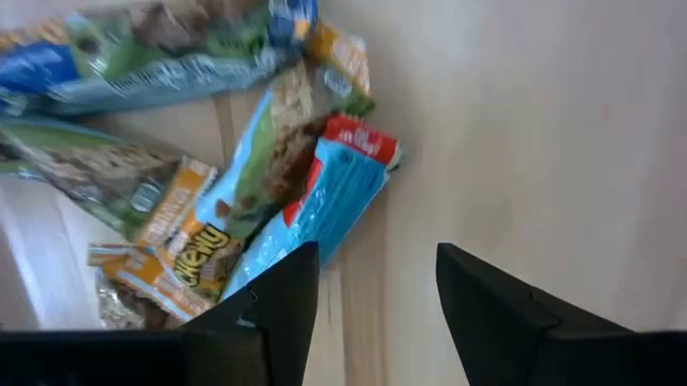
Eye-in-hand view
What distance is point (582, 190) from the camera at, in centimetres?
~15.1 centimetres
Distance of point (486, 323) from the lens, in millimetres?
~74 millimetres
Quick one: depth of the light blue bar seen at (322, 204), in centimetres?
~13.2 centimetres
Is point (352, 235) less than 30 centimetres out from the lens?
yes
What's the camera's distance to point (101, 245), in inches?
~5.7 inches
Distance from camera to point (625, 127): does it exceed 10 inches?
no
